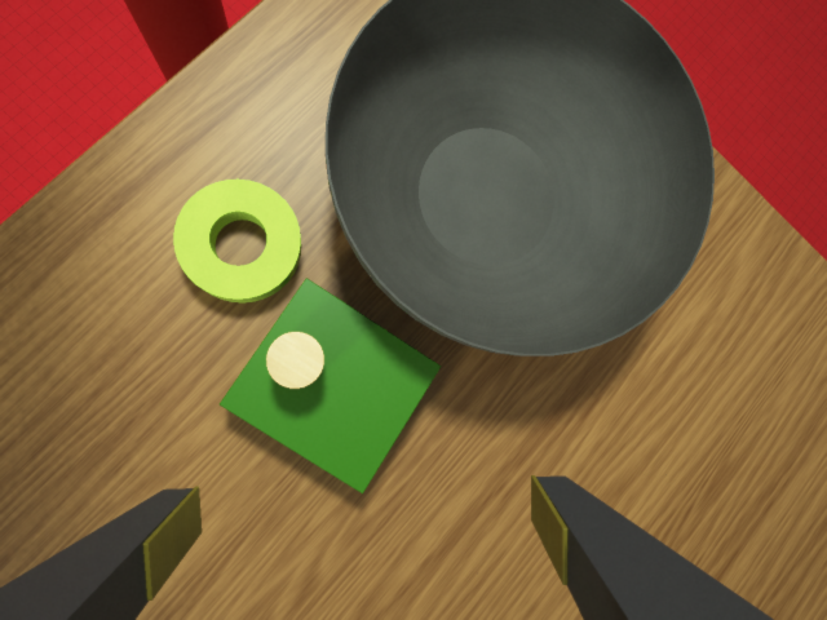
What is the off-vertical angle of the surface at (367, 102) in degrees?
39
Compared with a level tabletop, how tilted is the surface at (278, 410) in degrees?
0
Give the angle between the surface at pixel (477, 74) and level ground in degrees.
36
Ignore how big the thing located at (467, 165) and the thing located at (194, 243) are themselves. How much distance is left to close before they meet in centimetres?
3.5
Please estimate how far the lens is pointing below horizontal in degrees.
79
